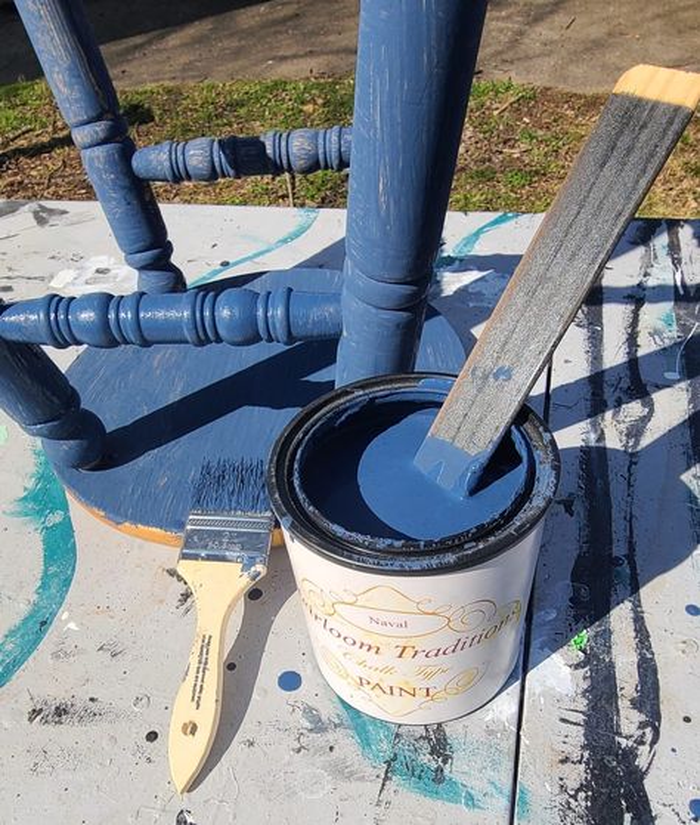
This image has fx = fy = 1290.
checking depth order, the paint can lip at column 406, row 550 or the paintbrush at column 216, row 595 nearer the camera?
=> Should be the paint can lip.
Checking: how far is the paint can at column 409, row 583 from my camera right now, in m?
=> It's 0.483 metres away.
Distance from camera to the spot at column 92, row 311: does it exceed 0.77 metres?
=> no
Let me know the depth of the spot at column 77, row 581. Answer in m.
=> Depth: 0.642 metres.
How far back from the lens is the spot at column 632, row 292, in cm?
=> Approximately 80.2 centimetres.
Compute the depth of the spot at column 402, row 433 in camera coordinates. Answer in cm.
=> Estimated at 55.0 centimetres.
